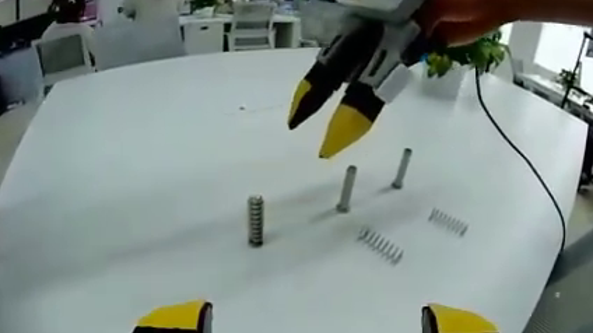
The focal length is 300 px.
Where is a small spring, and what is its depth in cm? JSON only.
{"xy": [368, 237], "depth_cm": 31.9}
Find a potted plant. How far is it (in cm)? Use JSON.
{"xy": [449, 65], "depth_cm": 80.9}
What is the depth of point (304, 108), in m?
0.28
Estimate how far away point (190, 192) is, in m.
0.34
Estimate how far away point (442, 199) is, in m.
0.40
